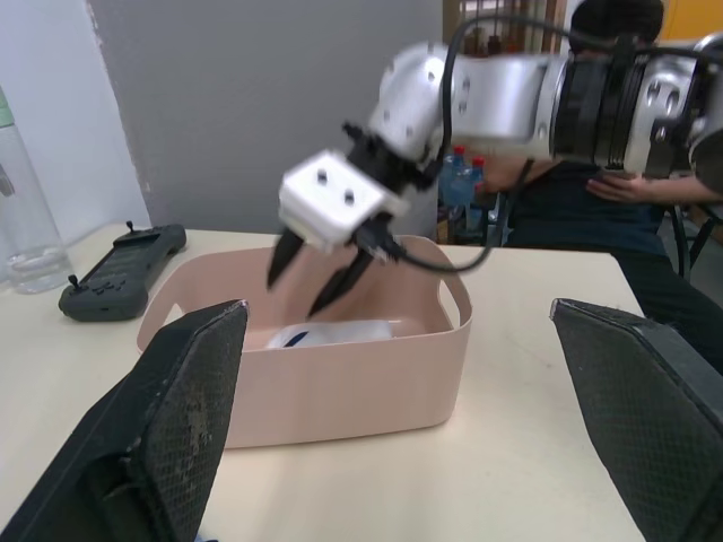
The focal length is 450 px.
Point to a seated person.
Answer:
(576, 212)

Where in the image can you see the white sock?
[329, 334]

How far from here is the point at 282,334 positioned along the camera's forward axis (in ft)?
1.437

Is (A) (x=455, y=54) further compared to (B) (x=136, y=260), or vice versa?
(B) (x=136, y=260)

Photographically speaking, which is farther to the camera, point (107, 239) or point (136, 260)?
point (107, 239)

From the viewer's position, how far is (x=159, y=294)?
0.348m

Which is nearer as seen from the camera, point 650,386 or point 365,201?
point 650,386

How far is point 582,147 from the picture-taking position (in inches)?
10.35

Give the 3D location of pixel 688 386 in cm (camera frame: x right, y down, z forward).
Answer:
(4.6, 1.6, 6.1)

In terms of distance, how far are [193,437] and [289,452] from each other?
278 millimetres

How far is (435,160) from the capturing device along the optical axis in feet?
0.957

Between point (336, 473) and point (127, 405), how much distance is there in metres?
0.275

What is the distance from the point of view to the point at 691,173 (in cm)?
24.8

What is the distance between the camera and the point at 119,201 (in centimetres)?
78.5

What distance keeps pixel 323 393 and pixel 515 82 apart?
230 millimetres

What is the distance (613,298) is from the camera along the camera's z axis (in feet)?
1.562

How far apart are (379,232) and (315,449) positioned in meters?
0.174

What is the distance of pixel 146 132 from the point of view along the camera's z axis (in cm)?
77.3

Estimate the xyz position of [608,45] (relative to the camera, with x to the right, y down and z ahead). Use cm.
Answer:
(13.8, -12.5, 24.6)
